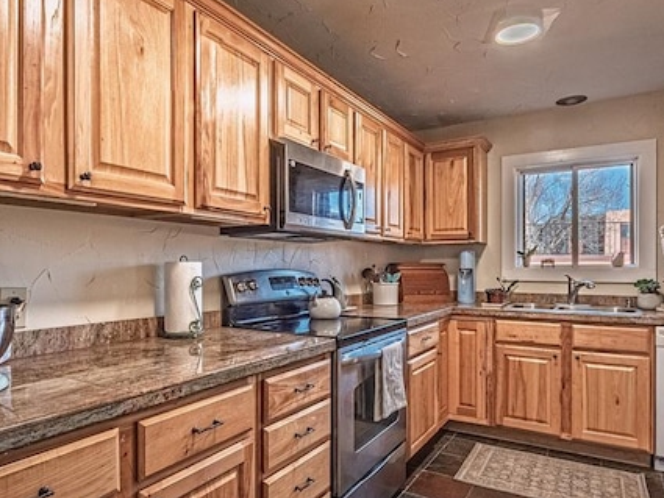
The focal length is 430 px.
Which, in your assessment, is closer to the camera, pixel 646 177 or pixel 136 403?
pixel 136 403

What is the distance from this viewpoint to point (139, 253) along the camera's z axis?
73.6 inches

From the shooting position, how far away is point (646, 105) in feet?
9.18

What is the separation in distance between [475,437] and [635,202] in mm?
2046

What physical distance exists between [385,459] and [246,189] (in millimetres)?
1430

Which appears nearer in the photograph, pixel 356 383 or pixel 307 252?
pixel 356 383

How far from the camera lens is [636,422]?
2.27 metres

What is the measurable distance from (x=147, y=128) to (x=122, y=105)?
3.8 inches

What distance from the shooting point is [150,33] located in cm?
153

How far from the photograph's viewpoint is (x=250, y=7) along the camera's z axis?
2121 millimetres

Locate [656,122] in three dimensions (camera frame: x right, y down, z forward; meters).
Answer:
(2.29, -0.89, 2.76)

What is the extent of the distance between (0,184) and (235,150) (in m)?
0.79

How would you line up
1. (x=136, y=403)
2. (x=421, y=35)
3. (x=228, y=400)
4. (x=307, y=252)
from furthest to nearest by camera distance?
1. (x=307, y=252)
2. (x=421, y=35)
3. (x=228, y=400)
4. (x=136, y=403)

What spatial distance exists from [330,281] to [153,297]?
1.15m

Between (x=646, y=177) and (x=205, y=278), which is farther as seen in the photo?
(x=646, y=177)

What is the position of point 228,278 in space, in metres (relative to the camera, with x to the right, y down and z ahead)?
(-0.49, 0.15, 2.18)

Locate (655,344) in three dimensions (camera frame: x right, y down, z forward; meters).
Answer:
(1.87, 0.55, 2.24)

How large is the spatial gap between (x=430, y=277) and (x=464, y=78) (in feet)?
5.12

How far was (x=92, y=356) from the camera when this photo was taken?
150 centimetres

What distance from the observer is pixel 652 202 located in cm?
276

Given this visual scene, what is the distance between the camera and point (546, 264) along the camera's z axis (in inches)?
125

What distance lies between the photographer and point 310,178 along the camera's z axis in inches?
84.2

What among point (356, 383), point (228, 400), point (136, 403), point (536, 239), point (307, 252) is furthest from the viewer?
point (536, 239)
